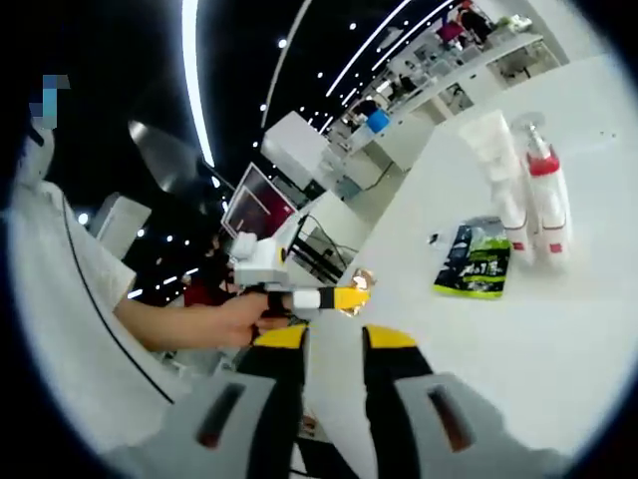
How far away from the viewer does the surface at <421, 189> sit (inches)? Somewhere near 22.5 inches.
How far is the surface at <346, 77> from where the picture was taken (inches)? 169.3 inches from the camera.
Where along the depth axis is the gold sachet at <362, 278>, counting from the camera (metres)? Approximately 0.270 metres.
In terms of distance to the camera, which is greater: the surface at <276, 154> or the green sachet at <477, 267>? The surface at <276, 154>, I'd say.
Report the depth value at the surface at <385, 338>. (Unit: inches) 3.8 inches.
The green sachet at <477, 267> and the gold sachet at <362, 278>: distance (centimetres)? Approximately 16.9 centimetres.
